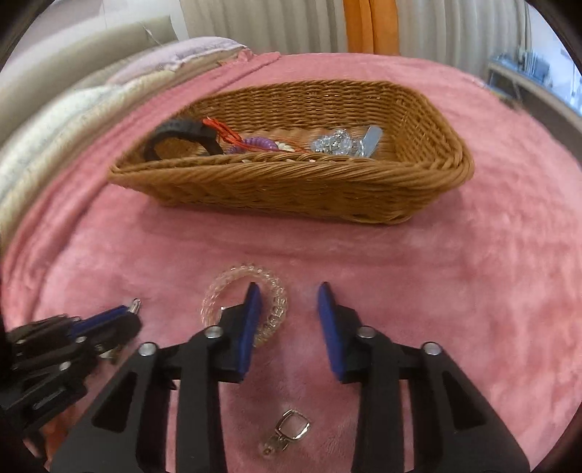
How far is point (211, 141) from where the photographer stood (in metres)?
0.161

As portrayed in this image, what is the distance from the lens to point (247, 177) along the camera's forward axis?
0.105 m

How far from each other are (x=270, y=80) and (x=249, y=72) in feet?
0.854

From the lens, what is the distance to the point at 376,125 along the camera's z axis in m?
0.211

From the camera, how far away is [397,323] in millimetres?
99

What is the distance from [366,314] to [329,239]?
2.11 inches

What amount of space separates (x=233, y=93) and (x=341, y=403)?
315mm

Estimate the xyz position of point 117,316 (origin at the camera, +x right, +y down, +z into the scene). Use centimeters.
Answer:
(-10.9, 5.0, 10.4)

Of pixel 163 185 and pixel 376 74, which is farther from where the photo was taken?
pixel 376 74

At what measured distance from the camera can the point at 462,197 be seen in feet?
0.470

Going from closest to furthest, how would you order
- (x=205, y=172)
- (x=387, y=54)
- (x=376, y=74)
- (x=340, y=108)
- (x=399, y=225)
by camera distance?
(x=205, y=172)
(x=399, y=225)
(x=340, y=108)
(x=376, y=74)
(x=387, y=54)

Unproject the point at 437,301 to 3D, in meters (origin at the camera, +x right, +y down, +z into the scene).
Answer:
(0.081, 0.036, 0.101)

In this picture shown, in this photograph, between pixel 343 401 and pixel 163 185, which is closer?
pixel 343 401

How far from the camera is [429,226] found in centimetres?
13.3

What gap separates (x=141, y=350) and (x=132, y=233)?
0.513 ft

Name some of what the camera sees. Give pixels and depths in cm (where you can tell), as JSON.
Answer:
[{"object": "clear spiral hair tie", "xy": [233, 287]}, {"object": "small silver clasp charm", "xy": [291, 433]}, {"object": "black watch", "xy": [182, 136], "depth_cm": 14.7}]

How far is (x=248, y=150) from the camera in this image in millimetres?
169

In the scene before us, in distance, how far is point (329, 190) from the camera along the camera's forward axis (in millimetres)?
113
